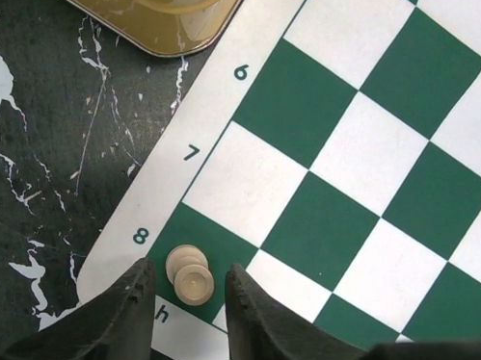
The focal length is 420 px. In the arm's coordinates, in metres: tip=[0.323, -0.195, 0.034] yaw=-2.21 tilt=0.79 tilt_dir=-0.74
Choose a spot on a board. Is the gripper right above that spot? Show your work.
Board: pixel (377, 165)
Where the gripper would land: (188, 271)
Offset right in the image ≈ 0.079 m
Offset up in the image ≈ 0.038 m
Image right, in the arm's axes = (cos(yaw), sin(yaw)) = (cos(-2.21), sin(-2.21)) = (-0.597, -0.803)
Image up, in the arm's axes = (-sin(yaw), cos(yaw)) = (0.803, -0.597)
Move = offset right × image right + offset up × image up = 0.079 × (-0.597, -0.803) + 0.038 × (0.803, -0.597) = (-0.017, -0.086) m
Goal = tip + move = (0.323, -0.195) + (-0.017, -0.086) = (0.306, -0.281) m
Distance to move = √((-0.017)² + (-0.086)²) = 0.088 m
Lined up (within 0.02 m)? 0.088 ≥ 0.02, so no
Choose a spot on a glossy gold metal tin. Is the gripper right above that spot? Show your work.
Glossy gold metal tin: pixel (173, 19)
Where the gripper would land: (188, 271)
Offset right in the image ≈ -0.006 m
Offset up in the image ≈ 0.078 m
Image right, in the arm's axes = (cos(yaw), sin(yaw)) = (cos(-2.21), sin(-2.21)) = (-0.597, -0.803)
Image up, in the arm's axes = (-sin(yaw), cos(yaw)) = (0.803, -0.597)
Move = offset right × image right + offset up × image up = -0.006 × (-0.597, -0.803) + 0.078 × (0.803, -0.597) = (0.066, -0.042) m
Goal = tip + move = (0.323, -0.195) + (0.066, -0.042) = (0.389, -0.237) m
Distance to move = √(0.066² + (-0.042)²) = 0.078 m
Lined up (within 0.02 m)? 0.078 ≥ 0.02, so no
